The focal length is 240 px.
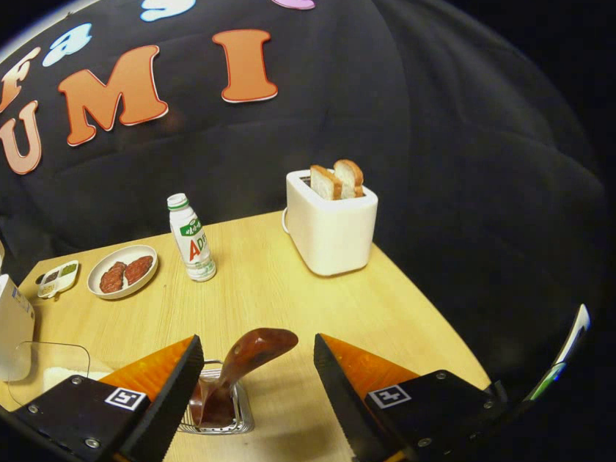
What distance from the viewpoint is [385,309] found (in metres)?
0.371

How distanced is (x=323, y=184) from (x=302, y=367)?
13.39 inches

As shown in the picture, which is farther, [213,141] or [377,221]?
[377,221]

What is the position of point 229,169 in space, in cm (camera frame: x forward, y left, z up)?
(65.6, 22.8, 21.2)

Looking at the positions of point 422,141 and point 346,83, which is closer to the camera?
point 346,83

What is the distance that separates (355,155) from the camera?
2.471 ft

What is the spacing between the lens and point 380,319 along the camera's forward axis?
352mm

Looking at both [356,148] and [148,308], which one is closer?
[148,308]

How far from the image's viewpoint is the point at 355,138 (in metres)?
0.718

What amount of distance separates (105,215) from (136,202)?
142 mm

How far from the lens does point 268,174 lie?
70.5cm

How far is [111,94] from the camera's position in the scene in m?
0.379

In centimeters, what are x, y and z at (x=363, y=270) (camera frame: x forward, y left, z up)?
(46.5, -11.5, -8.8)

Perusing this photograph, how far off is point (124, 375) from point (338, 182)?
38.1 cm

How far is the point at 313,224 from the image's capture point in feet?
1.292

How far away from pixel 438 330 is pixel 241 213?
668 mm

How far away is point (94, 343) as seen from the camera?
25.5cm
